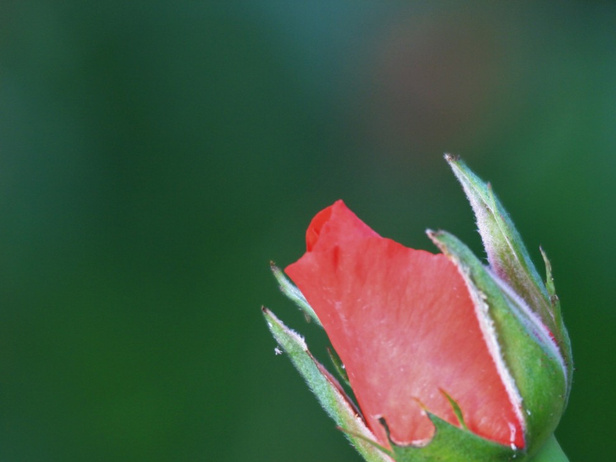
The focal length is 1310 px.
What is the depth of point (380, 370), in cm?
13.6
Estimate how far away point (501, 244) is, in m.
0.139
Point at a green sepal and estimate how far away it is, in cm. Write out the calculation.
Position in the image: (517, 342)
Opposite edges: (446, 232), (555, 427)
Apparent size = √((555 - 446)² + (427 - 232)²) = 223 px
Physical size ≈ 2.3 cm
Distance = focal length × physical size / apparent size = 1310 × 2.3 / 223 = 13.5 cm
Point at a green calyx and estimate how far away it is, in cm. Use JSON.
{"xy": [511, 351], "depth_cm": 13.5}
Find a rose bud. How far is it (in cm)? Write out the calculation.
Position in the image: (433, 347)
Opposite edges: (317, 215), (527, 459)
Apparent size = √((527 - 317)² + (459 - 215)²) = 322 px
Physical size ≈ 3.3 cm
Distance = focal length × physical size / apparent size = 1310 × 3.3 / 322 = 13.4 cm
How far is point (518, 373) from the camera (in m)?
0.136
